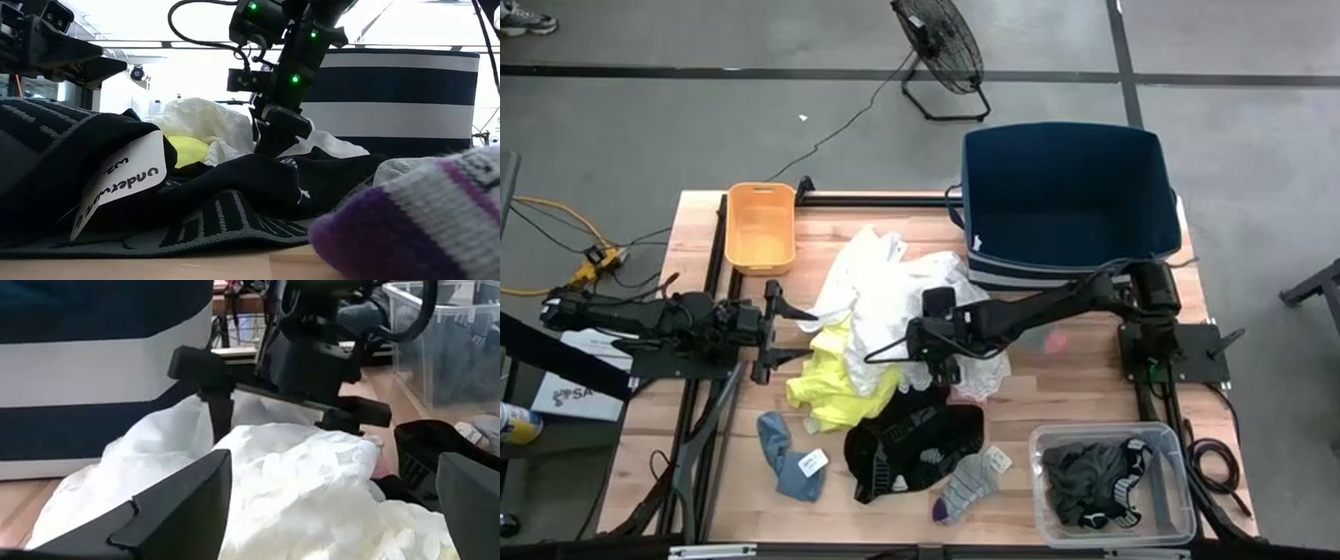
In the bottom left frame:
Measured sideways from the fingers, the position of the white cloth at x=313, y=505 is 0.2 in to the left.
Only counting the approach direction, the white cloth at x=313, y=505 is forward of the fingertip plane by 3.6 in.
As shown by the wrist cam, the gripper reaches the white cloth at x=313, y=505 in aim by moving down.
